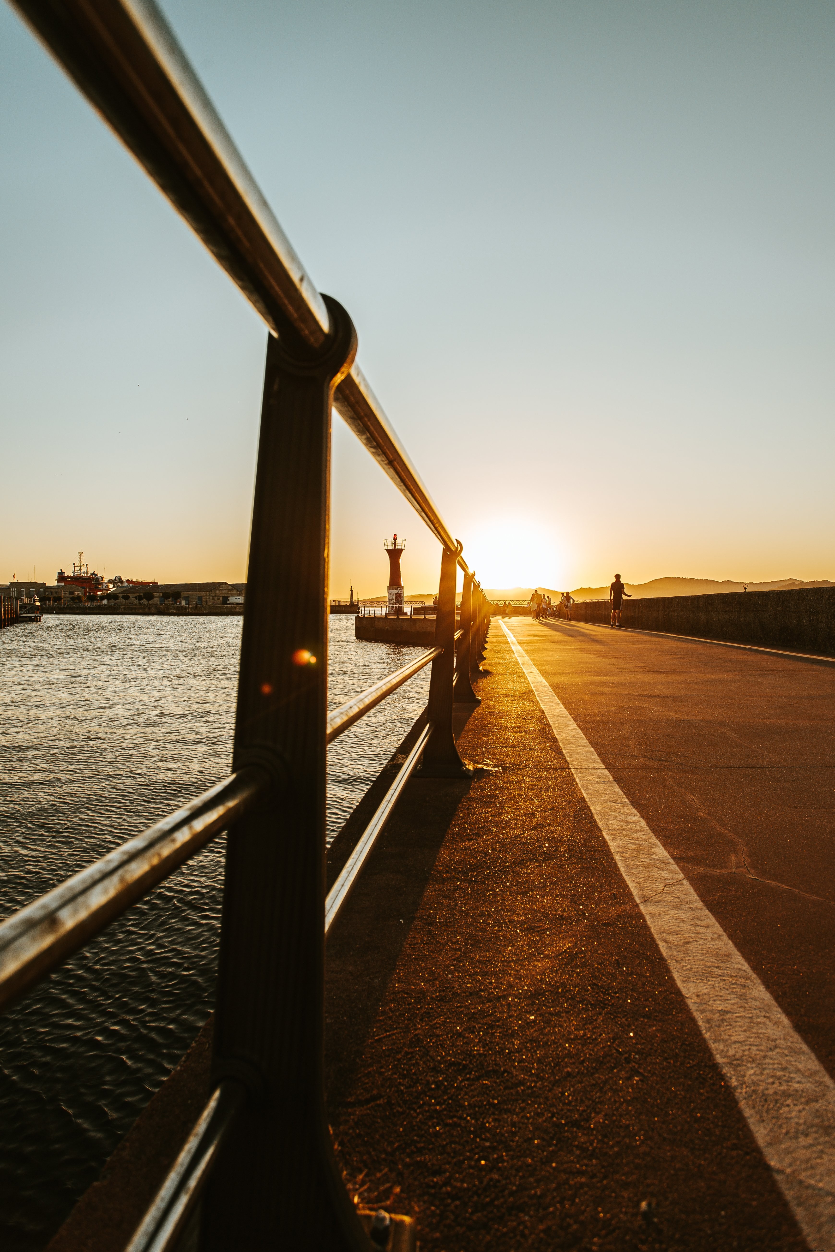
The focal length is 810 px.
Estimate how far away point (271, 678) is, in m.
2.427
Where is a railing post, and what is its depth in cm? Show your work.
Position in the image: (443, 680)
Endpoints: (441, 775), (448, 550)
Span in the image = √((448 - 441)² + (775 - 550)²) = 225 px
True span ≈ 99.5 cm
Distance from the camera = focal length × true span / span in the image = 810 × 99.5 / 225 = 358.2 cm
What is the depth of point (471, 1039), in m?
2.609
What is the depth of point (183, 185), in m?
2.247
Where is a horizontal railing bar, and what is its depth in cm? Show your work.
Position in the image: (372, 833)
Endpoints: (324, 930), (429, 723)
Span in the image = √((429 - 324)² + (930 - 723)²) = 232 px
True span ≈ 78.8 cm
Distance from the camera = focal length × true span / span in the image = 810 × 78.8 / 232 = 275.1 cm
